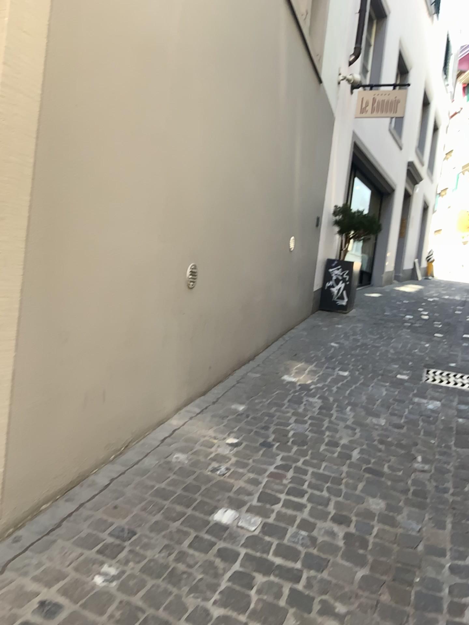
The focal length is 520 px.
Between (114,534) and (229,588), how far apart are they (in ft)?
1.62

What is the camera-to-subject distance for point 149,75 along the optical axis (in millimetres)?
2416

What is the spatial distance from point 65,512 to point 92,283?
937 millimetres

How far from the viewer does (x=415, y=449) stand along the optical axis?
9.73 feet

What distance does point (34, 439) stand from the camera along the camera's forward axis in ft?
6.56

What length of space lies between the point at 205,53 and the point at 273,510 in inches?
95.8

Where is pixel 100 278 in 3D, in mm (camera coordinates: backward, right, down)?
(-2271, -588, -141)

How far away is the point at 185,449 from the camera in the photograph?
2727 millimetres

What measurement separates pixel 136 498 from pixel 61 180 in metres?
1.34

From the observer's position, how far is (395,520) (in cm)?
226

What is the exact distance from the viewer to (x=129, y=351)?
260 cm

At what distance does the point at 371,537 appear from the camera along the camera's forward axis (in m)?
2.12

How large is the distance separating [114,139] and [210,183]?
1.10 m

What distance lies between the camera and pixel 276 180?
4.82 m

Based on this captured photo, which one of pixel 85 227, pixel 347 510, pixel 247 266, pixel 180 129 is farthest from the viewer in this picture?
pixel 247 266

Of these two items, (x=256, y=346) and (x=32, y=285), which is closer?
(x=32, y=285)

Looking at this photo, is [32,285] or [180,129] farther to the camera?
[180,129]

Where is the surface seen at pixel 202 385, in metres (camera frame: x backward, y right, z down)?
(-3.62, -0.23, 0.52)

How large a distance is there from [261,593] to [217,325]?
219 cm

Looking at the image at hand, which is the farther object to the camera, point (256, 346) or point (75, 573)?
point (256, 346)

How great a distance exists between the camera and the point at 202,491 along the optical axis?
7.70 ft

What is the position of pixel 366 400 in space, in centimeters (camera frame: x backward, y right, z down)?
(-375, 94, 64)

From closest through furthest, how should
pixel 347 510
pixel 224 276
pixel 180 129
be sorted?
pixel 347 510, pixel 180 129, pixel 224 276
